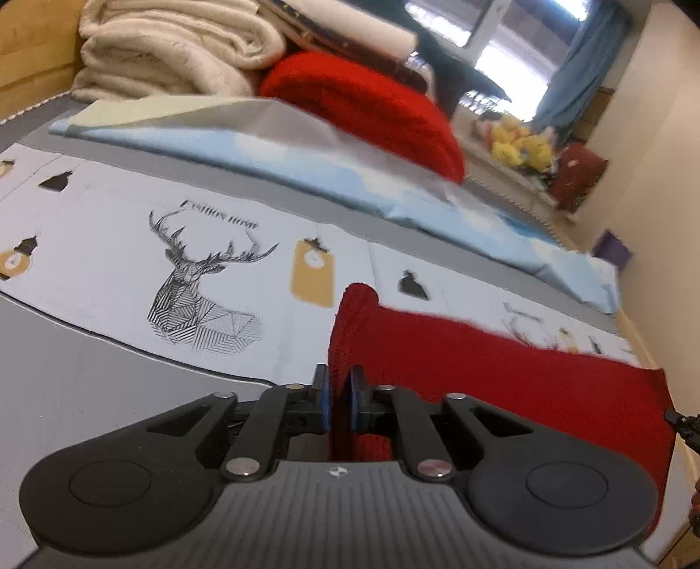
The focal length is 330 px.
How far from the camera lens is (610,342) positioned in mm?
739

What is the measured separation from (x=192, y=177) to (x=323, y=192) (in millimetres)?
248

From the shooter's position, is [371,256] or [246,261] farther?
[371,256]

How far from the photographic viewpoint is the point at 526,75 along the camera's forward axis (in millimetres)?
1600

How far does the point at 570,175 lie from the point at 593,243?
1.183 feet

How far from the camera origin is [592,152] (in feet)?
3.825

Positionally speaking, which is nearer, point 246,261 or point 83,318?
point 83,318

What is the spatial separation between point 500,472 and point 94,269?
0.393m

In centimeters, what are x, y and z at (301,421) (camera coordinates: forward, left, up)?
(9.9, 1.3, -4.1)

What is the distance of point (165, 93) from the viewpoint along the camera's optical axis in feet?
1.868

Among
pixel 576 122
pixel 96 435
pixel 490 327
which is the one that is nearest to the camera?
pixel 96 435

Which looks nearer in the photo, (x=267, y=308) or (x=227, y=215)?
(x=267, y=308)

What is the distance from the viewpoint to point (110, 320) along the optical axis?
261 mm

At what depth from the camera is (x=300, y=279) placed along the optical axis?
0.415 m

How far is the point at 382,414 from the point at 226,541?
0.224 ft

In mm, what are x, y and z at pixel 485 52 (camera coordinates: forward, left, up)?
(1551, -951, 1589)

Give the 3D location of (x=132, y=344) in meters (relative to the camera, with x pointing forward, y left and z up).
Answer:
(0.258, 0.195, -0.047)

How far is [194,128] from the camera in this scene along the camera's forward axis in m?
0.558

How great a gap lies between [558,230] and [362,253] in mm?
1409

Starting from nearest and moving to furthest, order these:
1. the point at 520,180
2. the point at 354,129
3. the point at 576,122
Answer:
the point at 354,129, the point at 520,180, the point at 576,122

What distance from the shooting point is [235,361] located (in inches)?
11.63

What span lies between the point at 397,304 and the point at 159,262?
32.2 cm

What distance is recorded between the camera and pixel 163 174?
1.527ft
